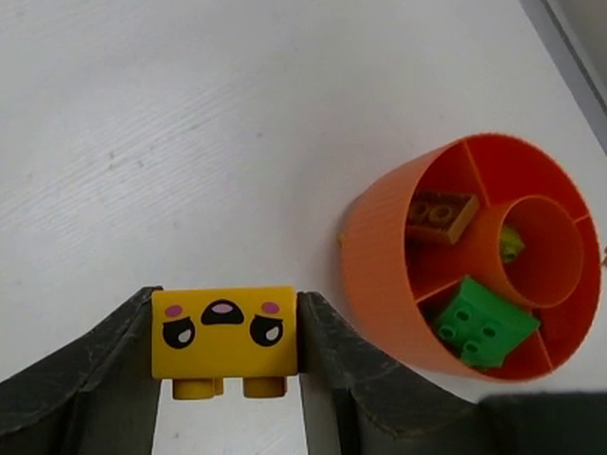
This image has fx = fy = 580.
Q: Compute the depth of the yellow face brick at (225,336) in camera coordinates.
A. 205 millimeters
B. 125 millimeters
A: B.
Q: Roughly how far is the orange bowl at (369,253) from the yellow face brick at (225,336) in the actual scene?
A. 116 millimeters
B. 233 millimeters
C. 58 millimeters
A: B.
Q: how about the orange bowl at (369,253), is it farther than 250 millimeters from the camera
A. Yes
B. No
A: A.
Q: Which is nearer to the camera, would you say: the spot at pixel (229,23) or the spot at pixel (72,202)?
A. the spot at pixel (72,202)
B. the spot at pixel (229,23)
A: A.
